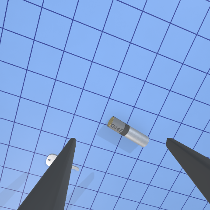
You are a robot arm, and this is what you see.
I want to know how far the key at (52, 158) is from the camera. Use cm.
23.8 cm
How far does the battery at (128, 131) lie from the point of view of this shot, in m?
0.222 m
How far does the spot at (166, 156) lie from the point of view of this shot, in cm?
26.0 cm
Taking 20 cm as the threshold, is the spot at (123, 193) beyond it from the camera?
yes
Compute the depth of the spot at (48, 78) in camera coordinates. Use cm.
20.9 cm
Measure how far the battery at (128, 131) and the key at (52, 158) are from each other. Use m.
0.129 m
